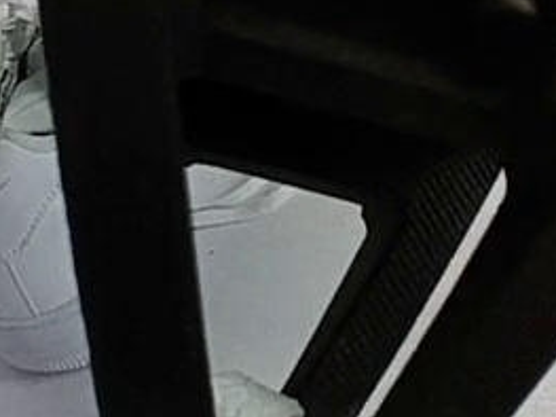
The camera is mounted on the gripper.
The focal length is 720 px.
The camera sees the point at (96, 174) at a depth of 5.2 centimetres.
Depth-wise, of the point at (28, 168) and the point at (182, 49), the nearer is the point at (182, 49).
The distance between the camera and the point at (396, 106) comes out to 5.9 centimetres.
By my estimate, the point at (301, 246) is 32.4 centimetres from the camera.
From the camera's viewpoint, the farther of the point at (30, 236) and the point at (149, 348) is the point at (30, 236).
